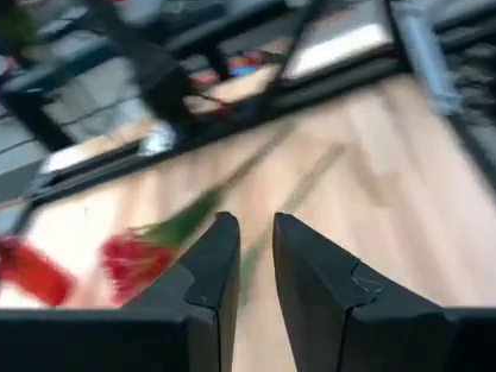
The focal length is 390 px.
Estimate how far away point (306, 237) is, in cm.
8.8
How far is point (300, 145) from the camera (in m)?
0.546
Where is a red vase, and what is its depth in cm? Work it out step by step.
Position in the image: (23, 266)
Endpoints: (19, 285), (38, 251)
Span in the image = √((38 - 19)² + (285 - 251)²) = 39 px
Actual span ≈ 4.9 cm
Distance from the camera = focal length · actual span / span in the image = 390 · 4.9 / 39 = 49.0 cm
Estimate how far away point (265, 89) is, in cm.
58.7
